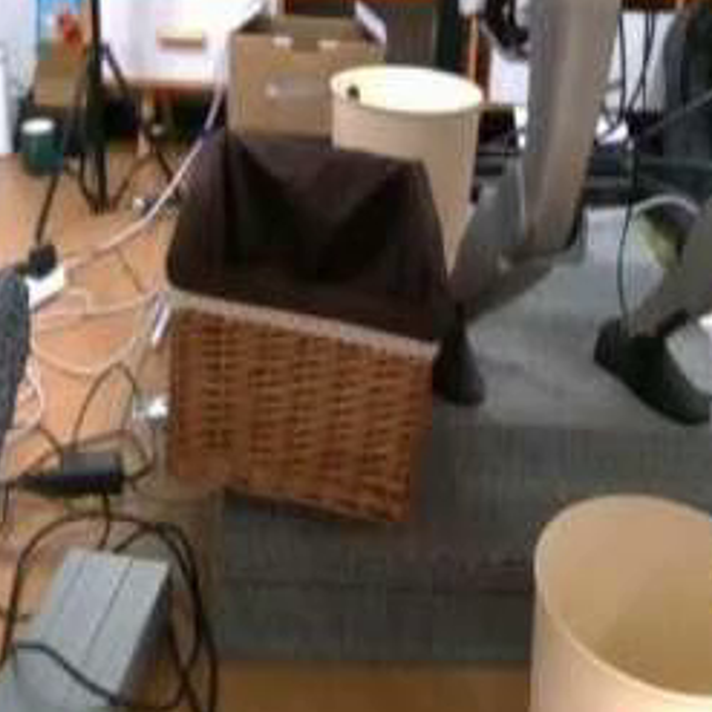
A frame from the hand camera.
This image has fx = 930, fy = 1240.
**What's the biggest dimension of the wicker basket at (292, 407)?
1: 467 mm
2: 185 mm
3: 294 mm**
3

